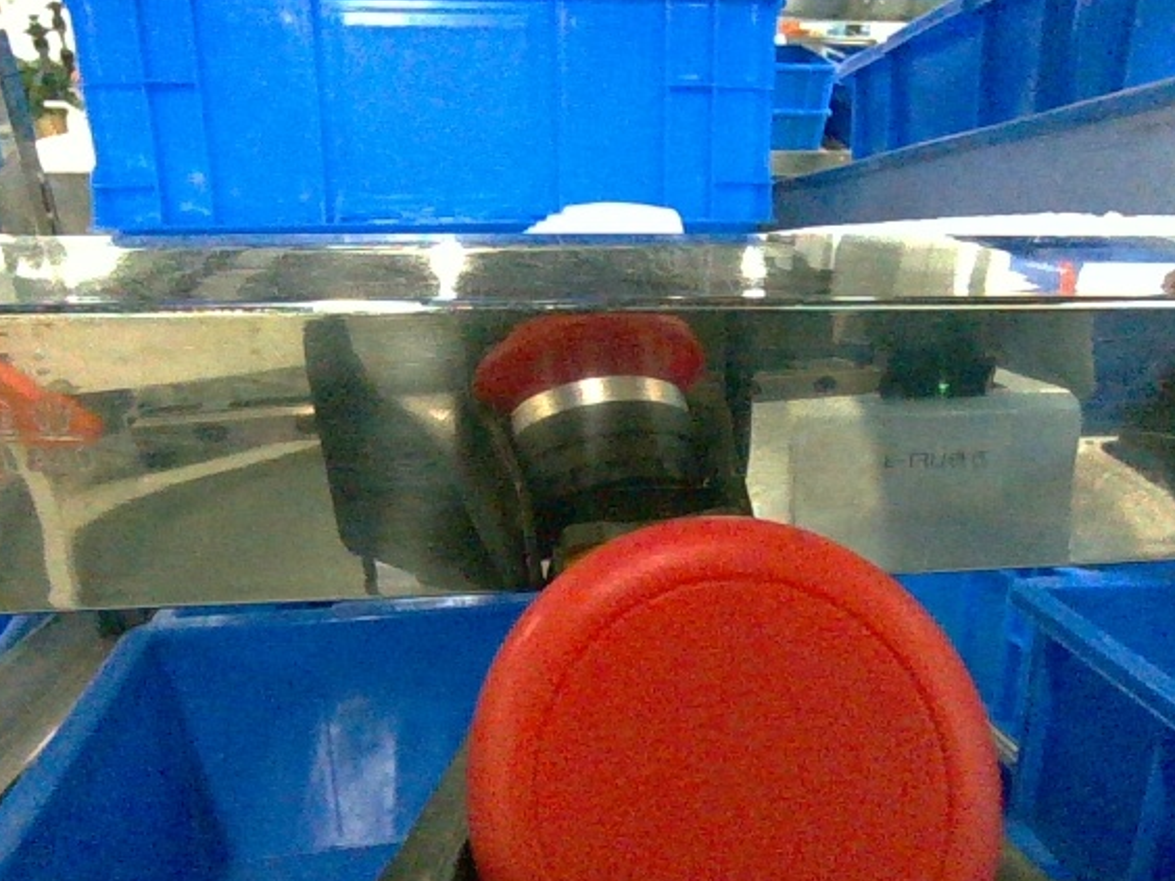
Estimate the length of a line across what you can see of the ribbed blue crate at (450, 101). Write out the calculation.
Physical size ≈ 39.9 cm
Edge pixels: (86, 101), (773, 101)
Apparent size = 773 − 86 = 687 px
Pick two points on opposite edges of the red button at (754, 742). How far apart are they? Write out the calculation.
Physical size ≈ 4.0 cm
Edge pixels: (470, 742), (994, 742)
Apparent size = 994 − 470 = 524 px
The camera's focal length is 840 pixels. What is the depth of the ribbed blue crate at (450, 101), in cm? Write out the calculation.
Distance = focal length × physical size ÷ apparent size = 840 × 39.9 ÷ 687 = 48.8 cm
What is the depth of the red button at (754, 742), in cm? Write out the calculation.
Distance = focal length × physical size ÷ apparent size = 840 × 4.0 ÷ 524 = 6.4 cm
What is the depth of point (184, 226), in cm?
49.1
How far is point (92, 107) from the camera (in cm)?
46.5
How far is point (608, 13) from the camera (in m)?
0.491
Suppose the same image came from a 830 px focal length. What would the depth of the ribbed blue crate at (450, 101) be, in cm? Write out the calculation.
Distance = focal length × physical size ÷ apparent size = 830 × 39.9 ÷ 687 = 48.2 cm
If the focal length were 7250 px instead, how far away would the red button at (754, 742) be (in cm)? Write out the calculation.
Distance = focal length × physical size ÷ apparent size = 7250 × 4.0 ÷ 524 = 55.3 cm
